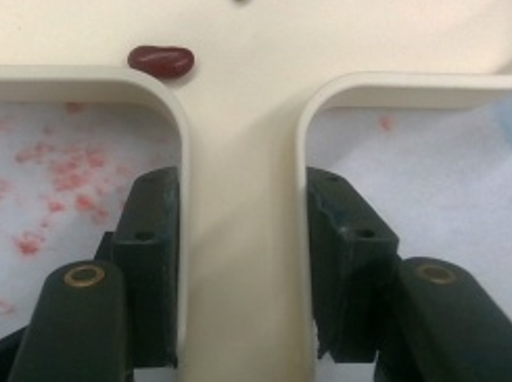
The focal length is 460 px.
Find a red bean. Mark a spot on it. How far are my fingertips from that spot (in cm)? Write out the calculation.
Where the fingertips would meet: pixel (233, 216), depth ~ 10.8 cm
Red bean: pixel (166, 63), depth ~ 10.2 cm
Forward = object depth - fingertip depth = 10.2 - 10.8 = -0.6 cm
Right of the fingertips ~ -1.5 cm
Down from the fingertips ~ -3.4 cm
Straight-line distance = sqrt(forward**2 + right**2 + down**2) = sqrt((-0.6)**2 + (-1.5)**2 + (-3.4)**2) = 3.8 cm
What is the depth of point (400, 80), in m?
0.091
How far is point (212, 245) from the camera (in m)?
0.102
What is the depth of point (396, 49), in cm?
10.8
